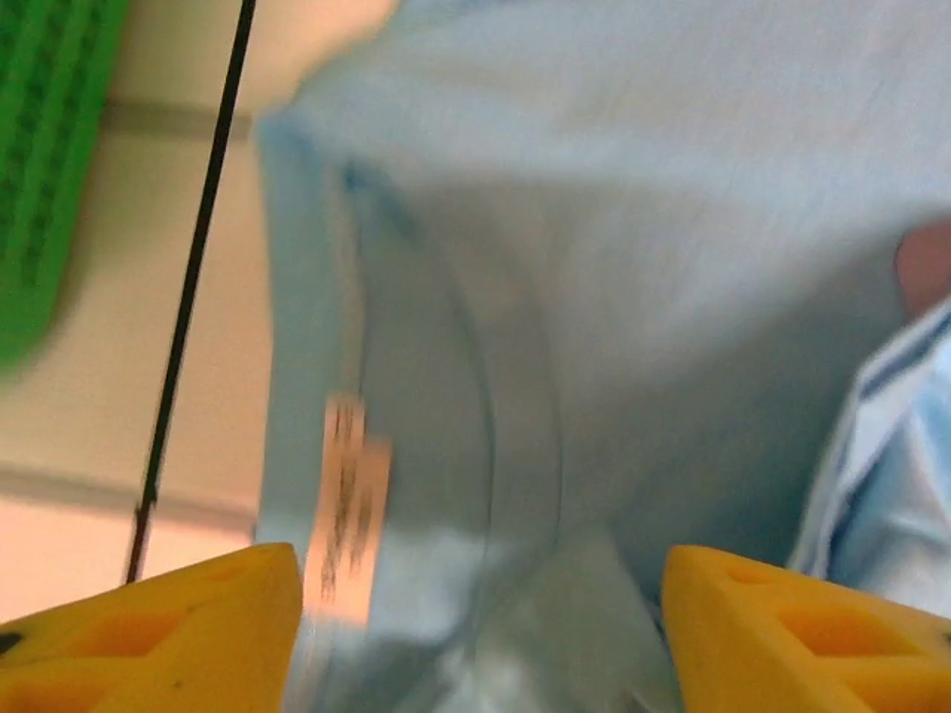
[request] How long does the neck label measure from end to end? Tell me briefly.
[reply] End to end, the neck label spans about 0.051 meters.
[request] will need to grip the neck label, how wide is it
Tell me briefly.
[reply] Measured across, the neck label comes to 0.016 meters.
